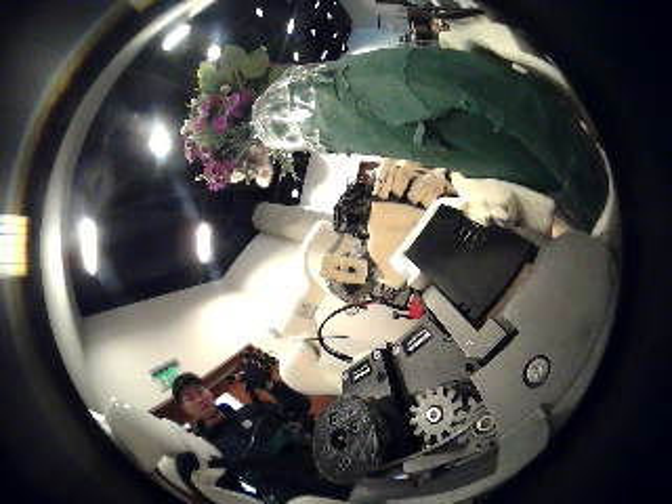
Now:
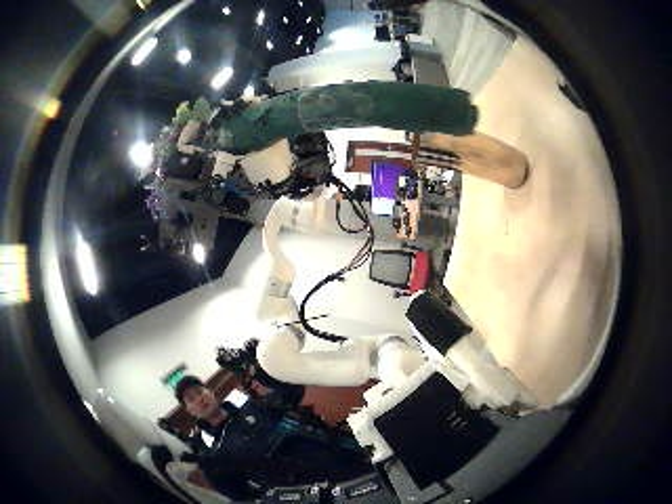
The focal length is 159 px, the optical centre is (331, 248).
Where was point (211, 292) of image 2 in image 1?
[210, 292]
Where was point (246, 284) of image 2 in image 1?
[247, 289]
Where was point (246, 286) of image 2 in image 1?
[247, 291]
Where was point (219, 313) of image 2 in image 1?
[217, 315]
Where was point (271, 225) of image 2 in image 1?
[305, 237]
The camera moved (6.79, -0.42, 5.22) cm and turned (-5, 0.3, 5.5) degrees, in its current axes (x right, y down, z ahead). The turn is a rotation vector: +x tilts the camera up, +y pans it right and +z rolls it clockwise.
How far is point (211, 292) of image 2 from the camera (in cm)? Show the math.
Same point in image 1: (210, 292)
Lens distortion: too large to triangulate
Depth ≈ 242.6 cm
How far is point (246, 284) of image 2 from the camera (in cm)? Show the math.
Same point in image 1: (247, 289)
Lens distortion: too large to triangulate
Depth ≈ 272.0 cm
